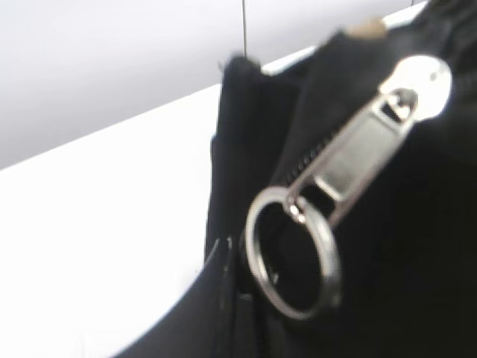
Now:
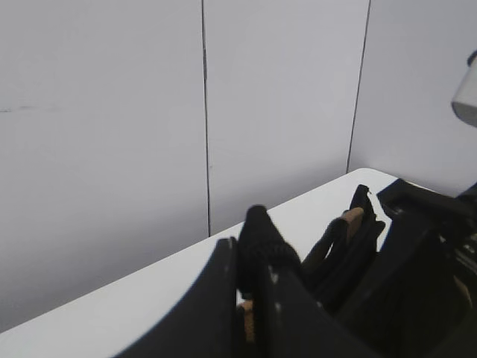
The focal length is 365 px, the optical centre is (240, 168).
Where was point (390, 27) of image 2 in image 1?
out of view
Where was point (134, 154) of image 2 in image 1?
out of view
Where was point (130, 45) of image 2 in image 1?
out of view
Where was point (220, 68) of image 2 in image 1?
out of view
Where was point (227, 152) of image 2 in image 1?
out of view
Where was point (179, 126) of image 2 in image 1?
out of view
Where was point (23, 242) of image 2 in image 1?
[28, 78]
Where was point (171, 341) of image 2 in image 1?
on the gripper
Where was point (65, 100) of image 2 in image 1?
out of view
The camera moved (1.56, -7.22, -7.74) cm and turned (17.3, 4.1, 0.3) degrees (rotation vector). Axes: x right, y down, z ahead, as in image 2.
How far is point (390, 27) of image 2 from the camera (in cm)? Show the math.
Match in image 1: out of view, so can't triangulate
Depth by eye ~ 81.8 cm
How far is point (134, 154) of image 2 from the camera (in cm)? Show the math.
Match in image 1: out of view, so can't triangulate
Depth by eye ~ 56.7 cm
